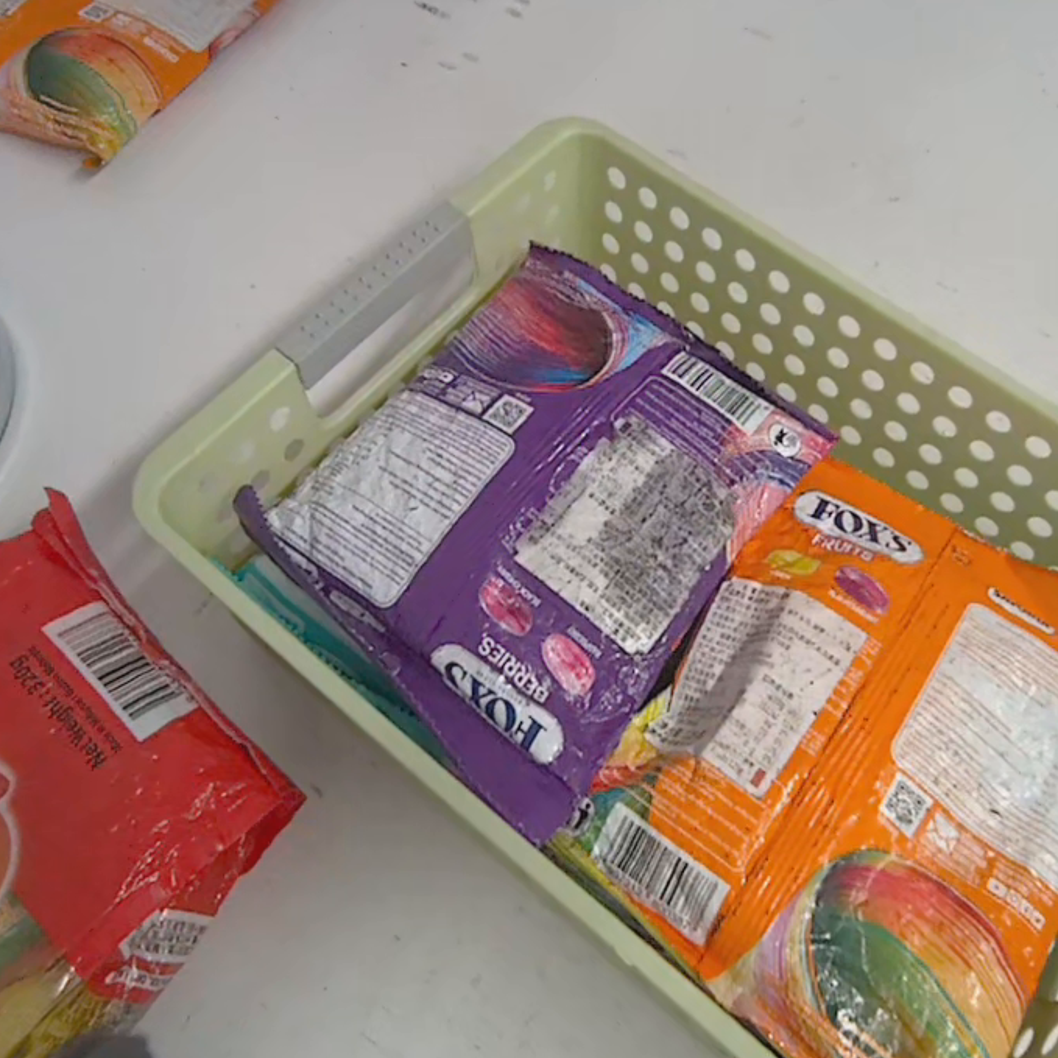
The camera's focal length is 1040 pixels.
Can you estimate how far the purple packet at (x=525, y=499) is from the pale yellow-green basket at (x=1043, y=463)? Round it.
18 centimeters
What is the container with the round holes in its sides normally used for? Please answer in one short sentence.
It is normally used for storing and carrying small items.
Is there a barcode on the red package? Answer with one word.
Yes
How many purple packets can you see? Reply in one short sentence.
There is one purple packet.
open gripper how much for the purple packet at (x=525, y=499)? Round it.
12 centimeters
